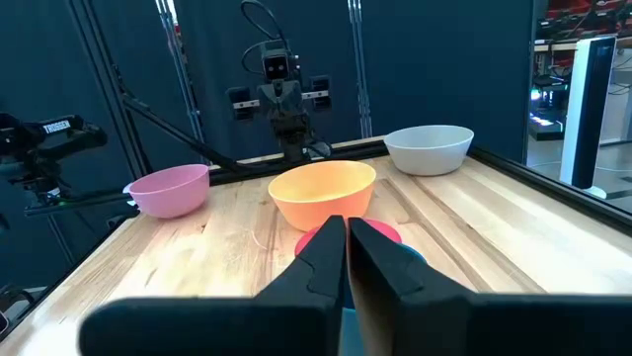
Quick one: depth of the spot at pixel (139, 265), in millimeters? 471 millimeters.
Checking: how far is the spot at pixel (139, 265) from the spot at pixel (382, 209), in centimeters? 38.0 centimeters.
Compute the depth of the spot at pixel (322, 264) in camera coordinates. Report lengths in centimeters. 7.0 centimeters.
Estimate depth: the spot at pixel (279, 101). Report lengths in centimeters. 53.3 centimeters.
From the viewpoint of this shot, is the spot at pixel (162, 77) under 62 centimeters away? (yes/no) No.
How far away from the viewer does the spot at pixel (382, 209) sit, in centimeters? 51.9 centimeters.
